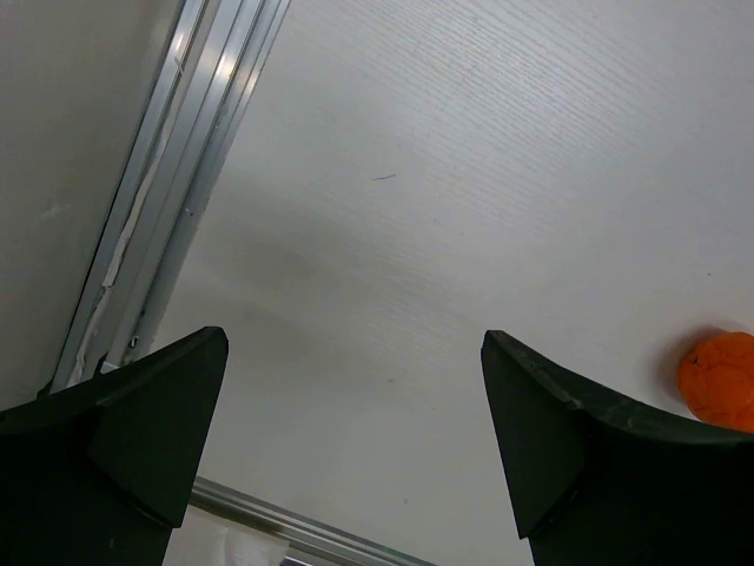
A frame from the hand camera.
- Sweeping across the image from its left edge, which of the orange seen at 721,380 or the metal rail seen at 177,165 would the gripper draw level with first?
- The metal rail.
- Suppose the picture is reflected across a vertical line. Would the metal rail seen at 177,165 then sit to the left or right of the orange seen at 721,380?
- Right.
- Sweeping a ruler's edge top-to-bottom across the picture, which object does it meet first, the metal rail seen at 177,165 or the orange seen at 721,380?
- The metal rail.
